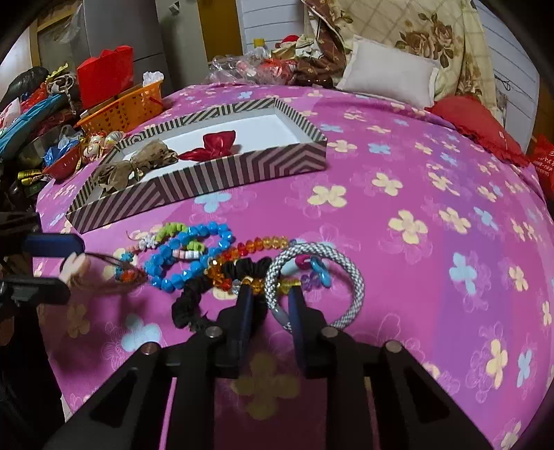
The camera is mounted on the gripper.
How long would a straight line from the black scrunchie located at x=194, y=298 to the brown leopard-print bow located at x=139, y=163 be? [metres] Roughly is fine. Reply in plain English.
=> Between the black scrunchie located at x=194, y=298 and the brown leopard-print bow located at x=139, y=163, the distance is 0.23 m.
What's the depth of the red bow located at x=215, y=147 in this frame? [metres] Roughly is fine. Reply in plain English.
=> The estimated depth of the red bow located at x=215, y=147 from the camera is 0.24 m.
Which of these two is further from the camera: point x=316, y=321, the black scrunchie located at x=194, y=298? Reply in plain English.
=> Of point x=316, y=321 and the black scrunchie located at x=194, y=298, the one sitting further away is the black scrunchie located at x=194, y=298.
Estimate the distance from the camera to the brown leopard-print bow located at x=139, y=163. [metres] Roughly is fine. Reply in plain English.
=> Seen from the camera, the brown leopard-print bow located at x=139, y=163 lies at a depth of 0.25 m.
